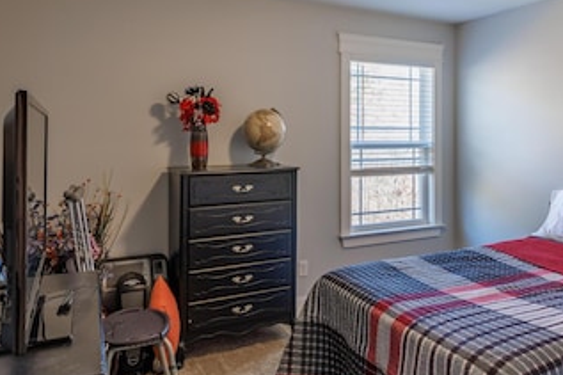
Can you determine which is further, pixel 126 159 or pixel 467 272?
pixel 126 159

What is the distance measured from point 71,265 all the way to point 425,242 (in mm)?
2874

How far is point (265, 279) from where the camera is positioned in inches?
133

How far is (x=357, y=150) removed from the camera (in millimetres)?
4163

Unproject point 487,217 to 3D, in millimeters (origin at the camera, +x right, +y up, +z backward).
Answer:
(1795, -258, -4190)

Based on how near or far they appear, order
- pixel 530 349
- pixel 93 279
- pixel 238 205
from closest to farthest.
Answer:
pixel 530 349 < pixel 93 279 < pixel 238 205

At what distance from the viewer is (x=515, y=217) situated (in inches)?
154

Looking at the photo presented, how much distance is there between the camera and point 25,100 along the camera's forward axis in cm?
137

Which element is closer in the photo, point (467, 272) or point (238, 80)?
point (467, 272)

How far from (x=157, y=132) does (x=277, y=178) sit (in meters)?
0.88

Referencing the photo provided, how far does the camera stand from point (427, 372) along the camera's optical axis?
1.85m

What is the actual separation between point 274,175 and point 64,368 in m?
2.11

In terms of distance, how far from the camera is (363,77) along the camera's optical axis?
13.4ft

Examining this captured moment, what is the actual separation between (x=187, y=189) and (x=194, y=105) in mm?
589

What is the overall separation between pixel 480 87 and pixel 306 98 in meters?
1.57

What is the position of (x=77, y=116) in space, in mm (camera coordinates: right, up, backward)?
(-1249, 461, -3330)

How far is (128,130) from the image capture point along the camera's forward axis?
3457mm

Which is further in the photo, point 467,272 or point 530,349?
point 467,272

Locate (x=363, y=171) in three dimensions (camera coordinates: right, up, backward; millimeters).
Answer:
(707, 144, -4193)

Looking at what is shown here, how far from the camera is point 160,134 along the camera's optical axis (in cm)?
354

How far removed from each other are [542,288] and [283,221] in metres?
1.67

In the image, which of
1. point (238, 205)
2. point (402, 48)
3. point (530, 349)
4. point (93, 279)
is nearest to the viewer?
point (530, 349)

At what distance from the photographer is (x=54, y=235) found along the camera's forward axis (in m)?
3.00
